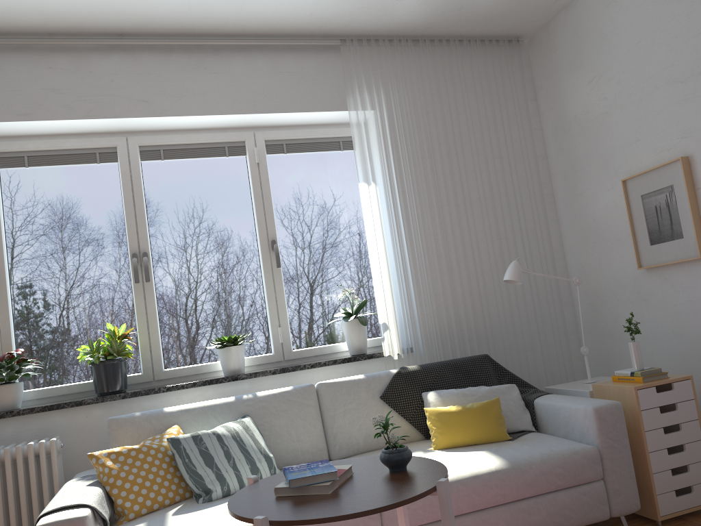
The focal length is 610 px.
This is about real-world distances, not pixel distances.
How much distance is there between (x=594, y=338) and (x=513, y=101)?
5.40 ft

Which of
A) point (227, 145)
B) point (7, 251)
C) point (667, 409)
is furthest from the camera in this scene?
point (227, 145)

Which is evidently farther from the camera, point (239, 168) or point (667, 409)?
point (239, 168)

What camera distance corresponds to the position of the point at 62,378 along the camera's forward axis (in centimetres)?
338

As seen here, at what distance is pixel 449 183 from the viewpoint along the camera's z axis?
3857mm

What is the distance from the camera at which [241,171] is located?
3.82 m

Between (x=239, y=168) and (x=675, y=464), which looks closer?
(x=675, y=464)

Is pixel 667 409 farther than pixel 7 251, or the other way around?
pixel 7 251

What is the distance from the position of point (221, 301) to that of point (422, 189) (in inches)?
56.1

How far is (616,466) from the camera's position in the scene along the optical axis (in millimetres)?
2704

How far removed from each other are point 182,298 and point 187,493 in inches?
51.3

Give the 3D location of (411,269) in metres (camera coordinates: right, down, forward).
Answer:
(0.38, -0.03, 3.72)

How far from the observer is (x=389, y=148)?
375 cm

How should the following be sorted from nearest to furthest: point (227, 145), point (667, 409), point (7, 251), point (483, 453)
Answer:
point (483, 453)
point (667, 409)
point (7, 251)
point (227, 145)

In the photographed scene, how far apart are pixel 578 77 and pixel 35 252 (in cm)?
341

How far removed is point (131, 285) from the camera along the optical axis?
3.55 meters

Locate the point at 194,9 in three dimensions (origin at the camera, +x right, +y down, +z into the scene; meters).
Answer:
(-0.84, -1.42, 3.26)

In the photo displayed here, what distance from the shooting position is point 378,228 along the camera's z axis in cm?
366

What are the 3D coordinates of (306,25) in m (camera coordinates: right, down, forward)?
(-0.26, -1.47, 3.60)

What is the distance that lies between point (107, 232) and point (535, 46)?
10.0 ft

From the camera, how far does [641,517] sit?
2.93 meters

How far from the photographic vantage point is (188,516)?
2384 millimetres

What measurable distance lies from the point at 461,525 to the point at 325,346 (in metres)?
1.56
